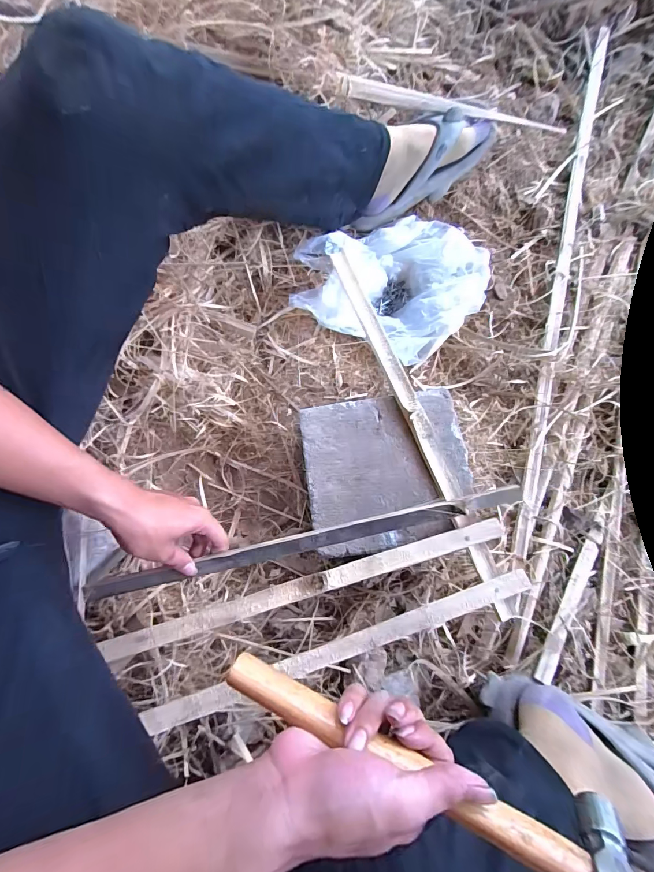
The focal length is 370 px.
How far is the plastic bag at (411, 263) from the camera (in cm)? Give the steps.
Edges: (289, 298), (485, 298)
Actual size ~ 30.6 cm
Size in pixels = 485 - 289 = 196 px
Depth = focal length * actual size / size in pixels = 370 * 30.6 / 196 = 57.8 cm
